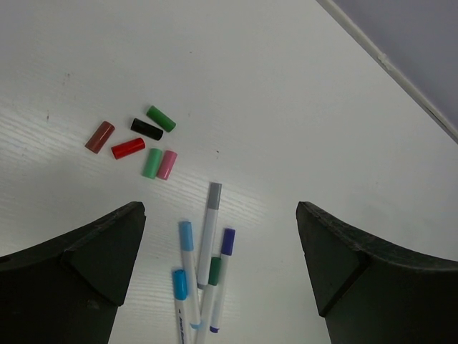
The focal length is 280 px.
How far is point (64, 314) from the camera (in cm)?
8.0
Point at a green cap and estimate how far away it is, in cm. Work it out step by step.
Location: (154, 114)
Edges: (148, 109), (172, 128)
Apparent size = sqrt((172 - 148)^2 + (128 - 109)^2) = 31 px
Actual size: about 3.0 cm
Depth = focal length * actual size / apparent size = 280 * 3.0 / 31 = 27.1 cm
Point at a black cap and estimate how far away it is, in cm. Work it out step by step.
Location: (139, 125)
Edges: (132, 123), (162, 136)
Apparent size = sqrt((162 - 132)^2 + (136 - 123)^2) = 33 px
Actual size: about 3.1 cm
Depth = focal length * actual size / apparent size = 280 * 3.1 / 33 = 26.3 cm
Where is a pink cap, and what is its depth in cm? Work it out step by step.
Location: (169, 158)
Edges: (161, 179), (171, 151)
Apparent size = sqrt((171 - 161)^2 + (179 - 151)^2) = 30 px
Actual size: about 3.1 cm
Depth = focal length * actual size / apparent size = 280 * 3.1 / 30 = 28.9 cm
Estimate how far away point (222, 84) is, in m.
0.33
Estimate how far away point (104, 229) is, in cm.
10.4
